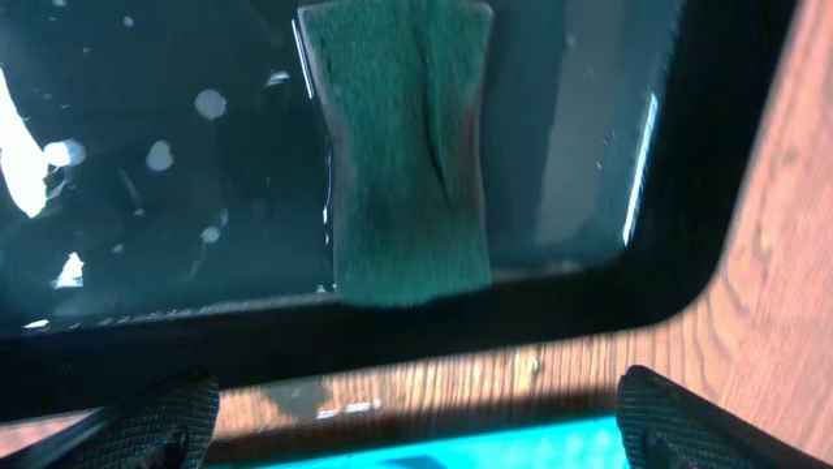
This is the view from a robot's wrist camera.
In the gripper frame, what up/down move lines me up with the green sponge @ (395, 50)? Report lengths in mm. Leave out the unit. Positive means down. -67
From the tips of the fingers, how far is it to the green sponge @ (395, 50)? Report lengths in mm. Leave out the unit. 85
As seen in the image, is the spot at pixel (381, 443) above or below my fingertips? below
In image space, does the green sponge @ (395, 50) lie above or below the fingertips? above
